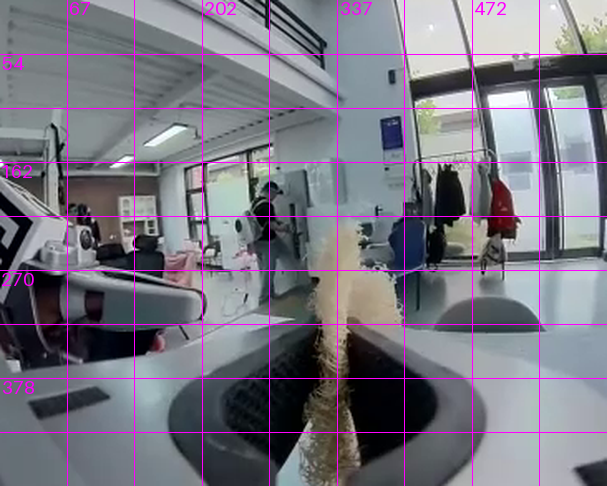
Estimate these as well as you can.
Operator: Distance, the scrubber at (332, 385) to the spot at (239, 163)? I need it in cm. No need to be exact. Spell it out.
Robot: four hundred seventy-seven centimetres
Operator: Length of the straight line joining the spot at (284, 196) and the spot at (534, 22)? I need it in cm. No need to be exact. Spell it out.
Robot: four hundred fifty-four centimetres
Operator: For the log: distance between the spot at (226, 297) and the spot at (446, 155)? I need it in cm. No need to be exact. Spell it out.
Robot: three hundred seventy-seven centimetres
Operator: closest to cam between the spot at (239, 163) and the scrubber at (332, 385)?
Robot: the scrubber at (332, 385)
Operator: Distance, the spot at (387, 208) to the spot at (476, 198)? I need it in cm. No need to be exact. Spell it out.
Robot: one hundred seventeen centimetres
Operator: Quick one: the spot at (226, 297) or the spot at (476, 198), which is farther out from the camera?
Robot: the spot at (226, 297)
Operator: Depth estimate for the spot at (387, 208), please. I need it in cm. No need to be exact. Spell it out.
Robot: three hundred twenty-two centimetres
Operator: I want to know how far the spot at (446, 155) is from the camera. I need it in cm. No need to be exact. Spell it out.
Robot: two hundred eighty-five centimetres
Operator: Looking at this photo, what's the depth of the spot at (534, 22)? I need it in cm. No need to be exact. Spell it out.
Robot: one hundred sixty-seven centimetres
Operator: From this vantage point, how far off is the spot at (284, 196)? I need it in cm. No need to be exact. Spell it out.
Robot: three hundred sixty centimetres
